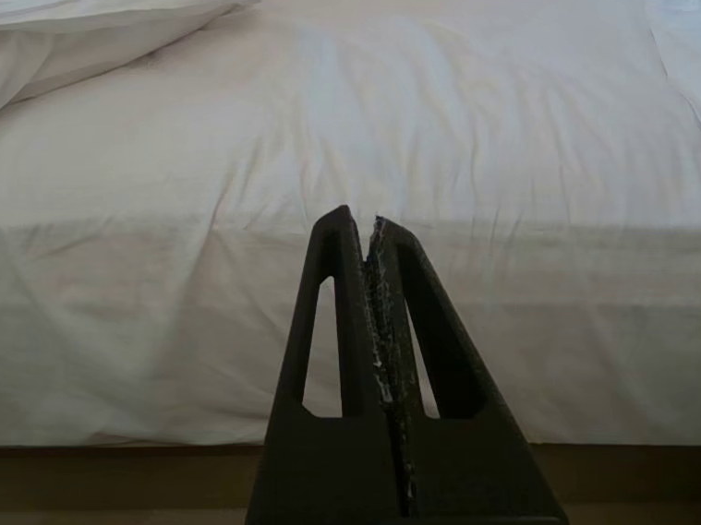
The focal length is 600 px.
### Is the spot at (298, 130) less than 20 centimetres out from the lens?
No.

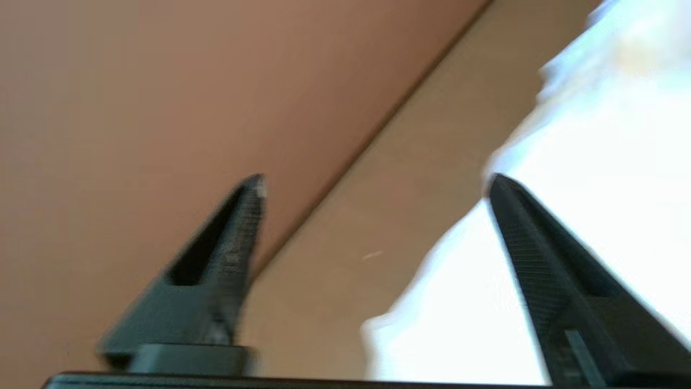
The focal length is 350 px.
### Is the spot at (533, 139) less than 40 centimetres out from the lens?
No.

